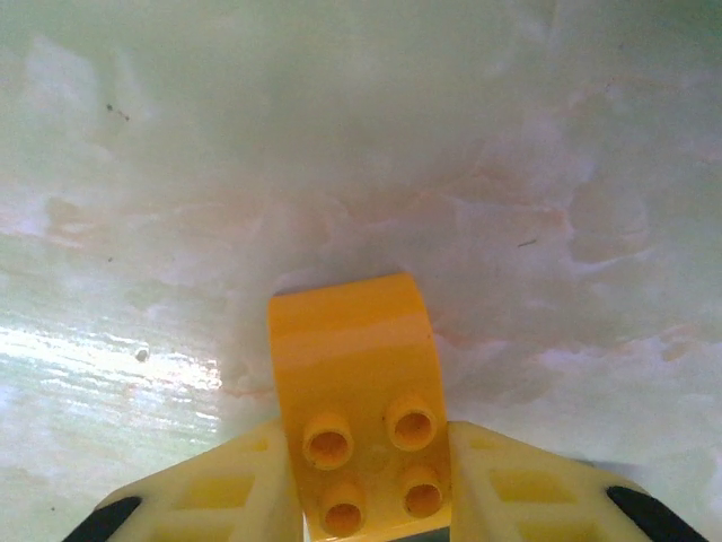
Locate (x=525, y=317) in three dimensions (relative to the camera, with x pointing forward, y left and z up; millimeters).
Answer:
(106, -39, -11)

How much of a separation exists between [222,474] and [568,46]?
10.6 cm

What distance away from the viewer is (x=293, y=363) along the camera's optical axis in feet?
0.266

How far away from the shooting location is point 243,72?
8.6 centimetres

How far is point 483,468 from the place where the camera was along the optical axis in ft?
0.229

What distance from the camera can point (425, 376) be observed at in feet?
0.272

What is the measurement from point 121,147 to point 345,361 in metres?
0.061

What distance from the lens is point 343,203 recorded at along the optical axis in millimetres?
94

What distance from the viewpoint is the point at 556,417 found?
11.4 cm

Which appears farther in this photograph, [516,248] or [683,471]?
[683,471]

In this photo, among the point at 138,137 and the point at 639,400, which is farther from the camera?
the point at 639,400

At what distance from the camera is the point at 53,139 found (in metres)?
0.084

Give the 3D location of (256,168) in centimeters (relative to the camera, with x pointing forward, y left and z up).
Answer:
(9.0, 2.2, 2.1)

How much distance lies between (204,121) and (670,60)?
0.101 meters

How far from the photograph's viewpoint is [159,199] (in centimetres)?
8.9

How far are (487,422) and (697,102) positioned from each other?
8.9 centimetres

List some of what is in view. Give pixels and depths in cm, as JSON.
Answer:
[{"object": "small orange-yellow plastic brick", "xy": [352, 349], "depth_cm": 8.2}]
